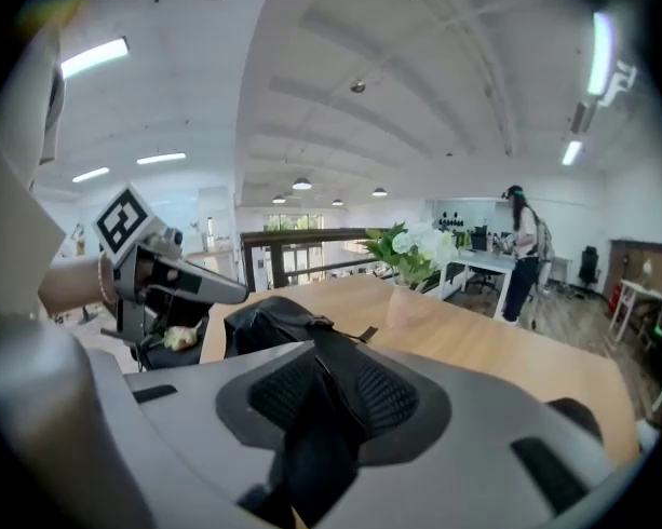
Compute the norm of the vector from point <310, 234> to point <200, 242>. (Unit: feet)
6.4 feet
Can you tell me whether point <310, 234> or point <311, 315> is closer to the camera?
Point <311, 315>
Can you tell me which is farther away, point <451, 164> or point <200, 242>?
Point <451, 164>
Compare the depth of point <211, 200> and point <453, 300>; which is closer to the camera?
Point <453, 300>
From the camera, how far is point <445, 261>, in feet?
0.9 feet
